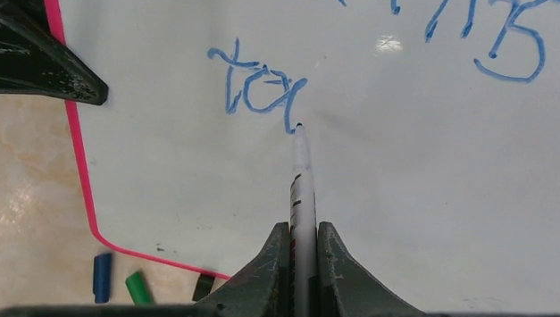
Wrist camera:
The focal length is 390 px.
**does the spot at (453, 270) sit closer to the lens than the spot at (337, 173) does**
no

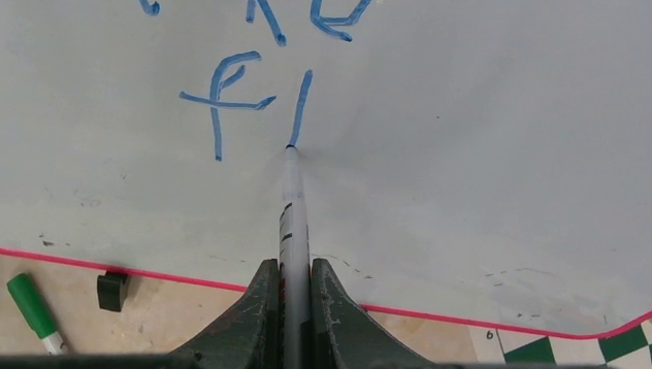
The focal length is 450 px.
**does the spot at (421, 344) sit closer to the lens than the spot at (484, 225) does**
no

